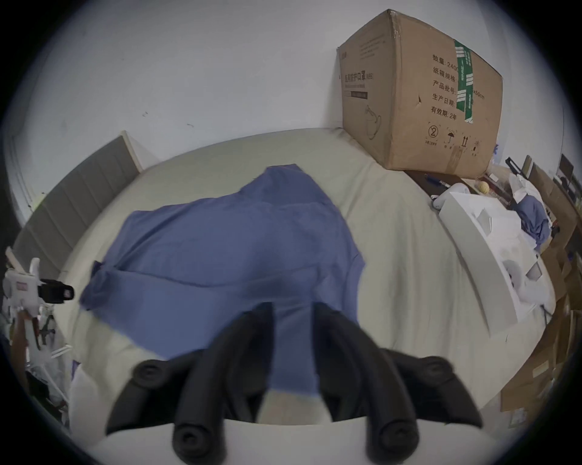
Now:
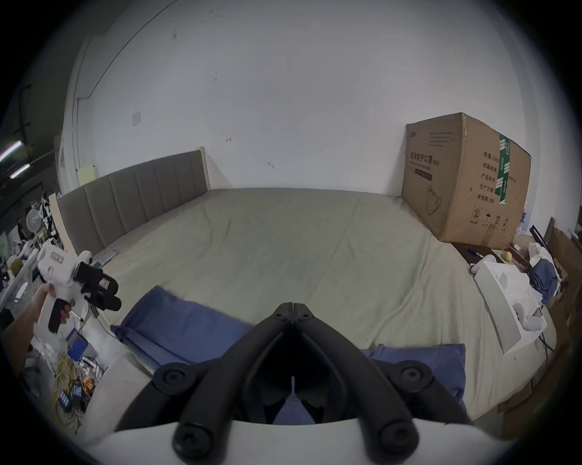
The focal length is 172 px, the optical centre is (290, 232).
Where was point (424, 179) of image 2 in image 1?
[360, 99]
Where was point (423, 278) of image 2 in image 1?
[349, 222]
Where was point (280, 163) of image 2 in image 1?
[199, 121]
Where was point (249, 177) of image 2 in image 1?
[174, 145]
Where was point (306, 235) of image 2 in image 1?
[204, 194]
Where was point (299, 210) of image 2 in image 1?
[211, 166]
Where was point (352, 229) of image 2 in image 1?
[261, 173]
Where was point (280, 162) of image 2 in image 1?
[199, 120]
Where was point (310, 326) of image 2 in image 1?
on the gripper
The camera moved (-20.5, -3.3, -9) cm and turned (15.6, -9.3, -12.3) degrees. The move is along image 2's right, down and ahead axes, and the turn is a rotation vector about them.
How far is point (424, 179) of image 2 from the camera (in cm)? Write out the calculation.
Match in image 1: (360, 99)
Lens distortion: too large to triangulate
Estimated depth ≈ 67.1 cm
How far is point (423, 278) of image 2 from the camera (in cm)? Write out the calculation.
Match in image 1: (349, 222)
Lens distortion: too large to triangulate
Estimated depth ≈ 36.0 cm
